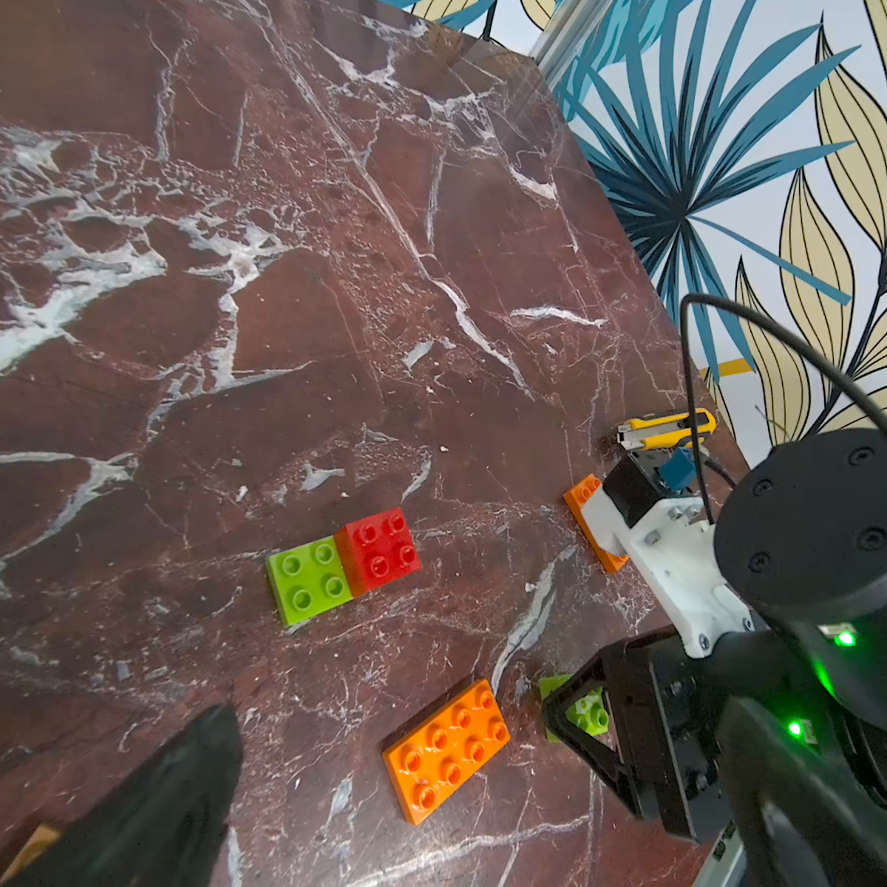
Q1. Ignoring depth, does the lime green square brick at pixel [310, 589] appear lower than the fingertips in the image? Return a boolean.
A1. False.

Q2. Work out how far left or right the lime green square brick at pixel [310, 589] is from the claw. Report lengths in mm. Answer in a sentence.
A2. The lateral offset of the lime green square brick at pixel [310, 589] from the gripper fingertips is 80 mm to the left.

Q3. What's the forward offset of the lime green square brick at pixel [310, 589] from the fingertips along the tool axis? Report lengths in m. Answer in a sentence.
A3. Looking down the gripper's axis, the fingertips are behind the lime green square brick at pixel [310, 589] by 0.121 m.

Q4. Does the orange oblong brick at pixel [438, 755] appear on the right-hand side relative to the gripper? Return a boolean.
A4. False

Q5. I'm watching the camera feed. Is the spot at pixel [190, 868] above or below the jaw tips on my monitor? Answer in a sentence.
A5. The spot at pixel [190, 868] appears below the jaw tips in the 2D image.

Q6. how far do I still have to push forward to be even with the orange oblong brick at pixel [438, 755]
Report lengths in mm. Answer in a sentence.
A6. Depth-wise, along the approach, the orange oblong brick at pixel [438, 755] lies in front of the fingers by 91 mm.

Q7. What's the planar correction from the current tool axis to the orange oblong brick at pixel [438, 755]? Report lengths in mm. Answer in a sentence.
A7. The sideways and vertical offset from the gripper's axis to the orange oblong brick at pixel [438, 755] is 19 mm to the left and 152 mm down.

